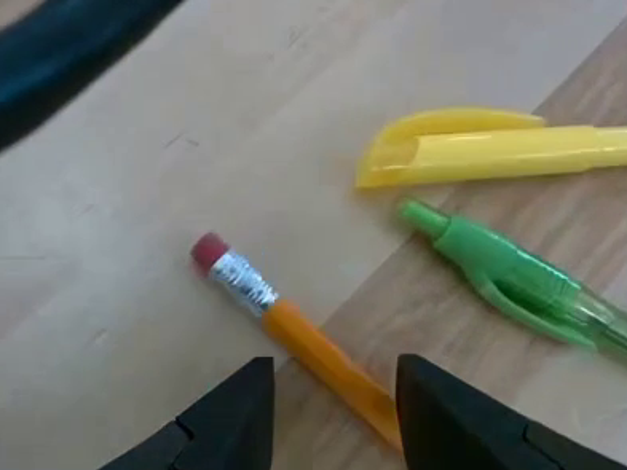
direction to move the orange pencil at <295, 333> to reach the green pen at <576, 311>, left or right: right
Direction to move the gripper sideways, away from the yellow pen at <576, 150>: left.
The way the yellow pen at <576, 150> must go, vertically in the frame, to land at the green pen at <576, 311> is down.
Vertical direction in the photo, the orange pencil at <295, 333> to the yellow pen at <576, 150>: up.
